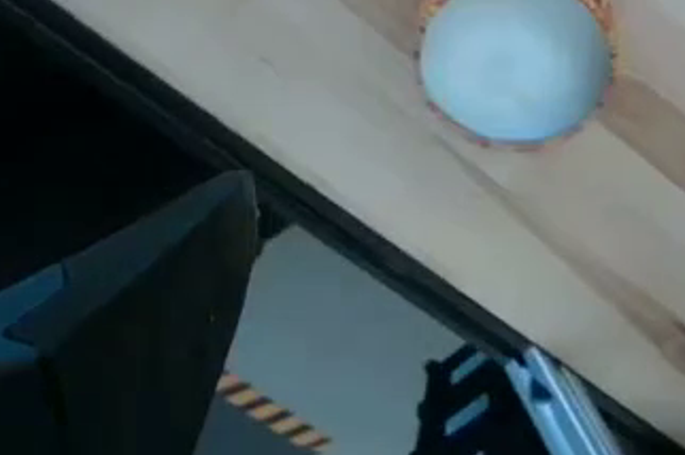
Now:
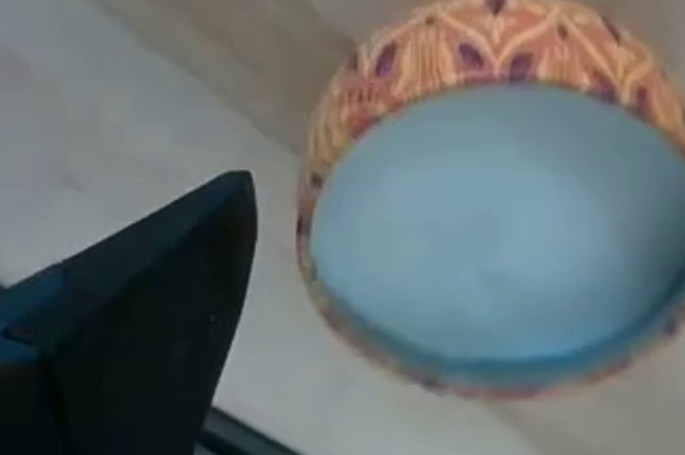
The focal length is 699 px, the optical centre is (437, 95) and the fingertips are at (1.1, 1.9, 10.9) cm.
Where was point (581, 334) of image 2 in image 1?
[549, 127]
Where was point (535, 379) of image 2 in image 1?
[525, 142]
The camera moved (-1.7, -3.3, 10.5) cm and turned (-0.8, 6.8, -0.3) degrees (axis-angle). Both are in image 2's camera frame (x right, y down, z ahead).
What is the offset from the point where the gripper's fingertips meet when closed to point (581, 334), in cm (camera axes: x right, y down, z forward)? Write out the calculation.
Match in image 1: (549, 127)
Lens distortion: small
Corrected for the turn = (549, 127) rotated by (0.8, -6.8, 0.3) degrees = (465, 117)
Shift in y = 117 - 334 = -217 px
Pixels from centre = 117 - 95 = 22 px
Depth = (focal length * move down - pixels from centre * move ahead) / shift = (699 * (-3.3) - 22 * 10.5) / (-217) = (-2306.7 - 231) / (-217) = -2537.7 / (-217) = 11.7 cm
Right of the camera = (x - centre x) * depth / focal length = (581 - 437) * 11.7 / 699 = 2.4 cm
Down from the camera = (y - centre y) * depth / focal length = (334 - 95) * 11.7 / 699 = 4.0 cm
From the fingertips = (right, down, depth) - fingertips = (2.4, 4.0, 11.7) - (1.1, 1.9, 10.9) = (1.3, 2.1, 0.8) cm
Between the fingers? no
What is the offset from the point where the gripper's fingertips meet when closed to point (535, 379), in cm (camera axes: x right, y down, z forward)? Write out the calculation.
Match in image 1: (525, 142)
Lens distortion: small
Corrected for the turn = (525, 142) rotated by (0.8, -6.8, 0.3) degrees = (441, 132)
Shift in y = 132 - 379 = -247 px
Pixels from centre = 132 - 95 = 37 px
Depth = (focal length * move down - pixels from centre * move ahead) / shift = (699 * (-3.3) - 37 * 10.5) / (-247) = (-2306.7 - 388.5) / (-247) = -2695.2 / (-247) = 10.9 cm
Right of the camera = (x - centre x) * depth / focal length = (535 - 437) * 10.9 / 699 = 1.5 cm
Down from the camera = (y - centre y) * depth / focal length = (379 - 95) * 10.9 / 699 = 4.4 cm
From the fingertips = (right, down, depth) - fingertips = (1.5, 4.4, 10.9) - (1.1, 1.9, 10.9) = (0.4, 2.5, 0.0) cm
Between the fingers? no
